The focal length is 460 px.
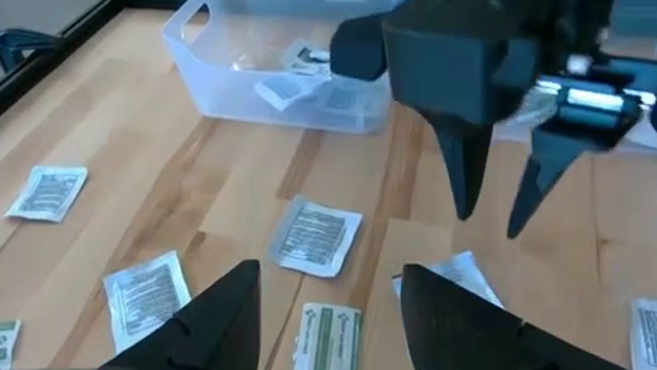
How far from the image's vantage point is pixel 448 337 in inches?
3.23

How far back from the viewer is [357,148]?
1.246 feet

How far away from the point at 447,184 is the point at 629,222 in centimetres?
11.8

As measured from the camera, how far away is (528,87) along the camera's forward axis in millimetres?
147

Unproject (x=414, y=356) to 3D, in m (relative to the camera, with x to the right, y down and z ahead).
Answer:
(0.018, 0.036, 0.097)

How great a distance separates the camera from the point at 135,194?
0.36m

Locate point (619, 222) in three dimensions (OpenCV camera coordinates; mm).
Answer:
(191, 25, 316)

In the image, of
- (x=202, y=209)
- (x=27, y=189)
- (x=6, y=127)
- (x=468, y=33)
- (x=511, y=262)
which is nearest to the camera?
(x=468, y=33)

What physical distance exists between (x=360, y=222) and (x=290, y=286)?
69 millimetres

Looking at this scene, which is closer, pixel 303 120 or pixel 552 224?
pixel 552 224

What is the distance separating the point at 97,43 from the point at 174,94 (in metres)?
0.17

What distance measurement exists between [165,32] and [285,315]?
248 millimetres

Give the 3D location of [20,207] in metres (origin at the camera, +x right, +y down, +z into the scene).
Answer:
(-0.248, 0.018, 0.350)

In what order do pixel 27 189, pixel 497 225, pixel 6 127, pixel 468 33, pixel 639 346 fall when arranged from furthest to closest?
1. pixel 6 127
2. pixel 27 189
3. pixel 497 225
4. pixel 639 346
5. pixel 468 33

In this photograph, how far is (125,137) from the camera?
0.41 meters

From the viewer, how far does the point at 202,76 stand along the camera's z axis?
385 millimetres

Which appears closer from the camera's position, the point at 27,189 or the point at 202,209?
the point at 202,209

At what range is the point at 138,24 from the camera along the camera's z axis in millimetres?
561

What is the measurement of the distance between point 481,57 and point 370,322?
0.18 metres

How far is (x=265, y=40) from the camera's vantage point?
19.62 inches

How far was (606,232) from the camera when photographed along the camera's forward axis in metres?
0.31

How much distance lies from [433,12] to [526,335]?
4.78 inches

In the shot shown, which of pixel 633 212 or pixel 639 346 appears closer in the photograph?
pixel 639 346
